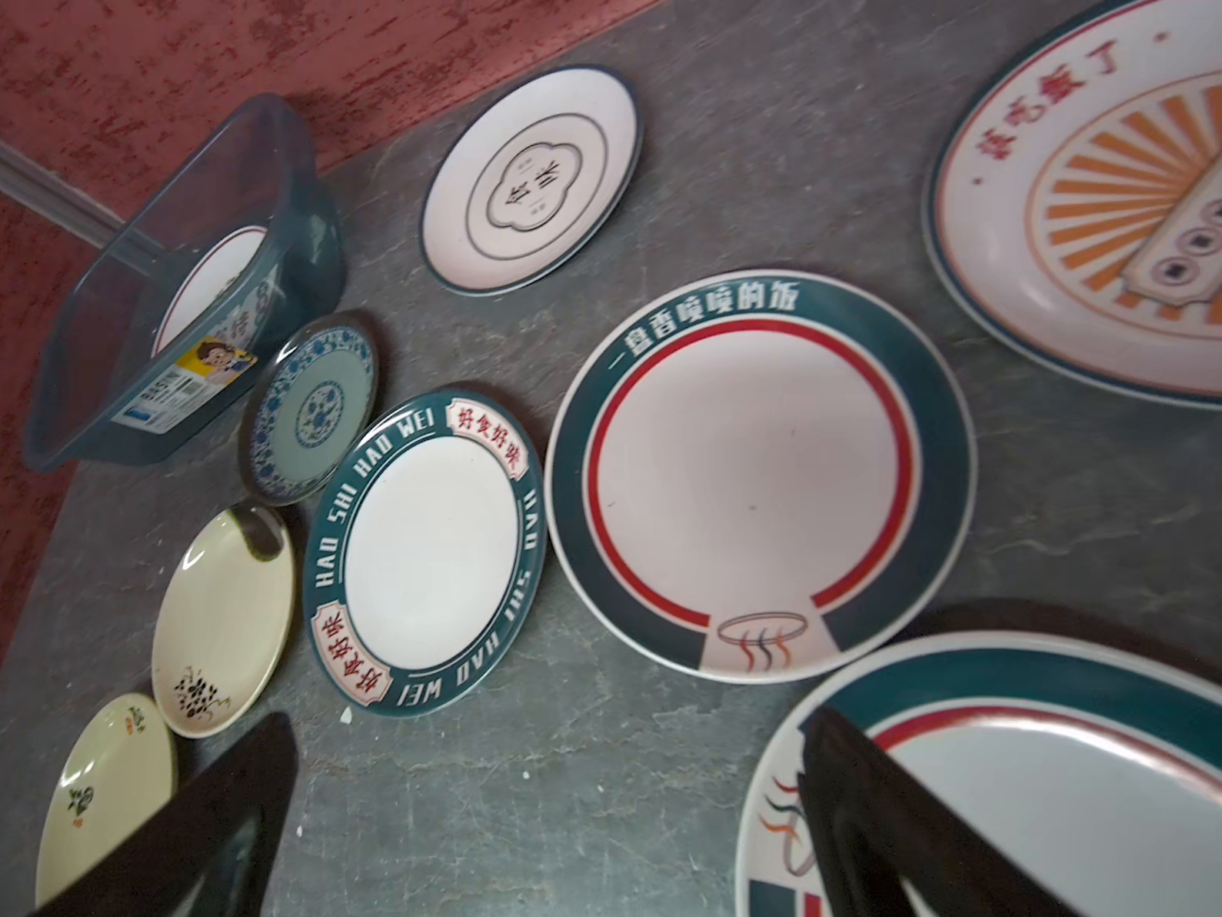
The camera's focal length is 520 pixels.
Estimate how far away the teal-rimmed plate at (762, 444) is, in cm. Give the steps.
Real size ≈ 17.9 cm
Edges: (762, 270), (762, 681)
Apparent size = 681 - 270 = 411 px
Depth = focal length · real size / apparent size = 520 · 17.9 / 411 = 22.6 cm
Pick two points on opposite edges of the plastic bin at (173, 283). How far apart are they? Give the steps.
Real size ≈ 34.2 cm
Edges: (32, 467), (316, 176)
Apparent size = √((316 - 32)² + (467 - 176)²) = 407 px
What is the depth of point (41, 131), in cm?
58.1
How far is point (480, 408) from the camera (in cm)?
31.9
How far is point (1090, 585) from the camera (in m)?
0.181
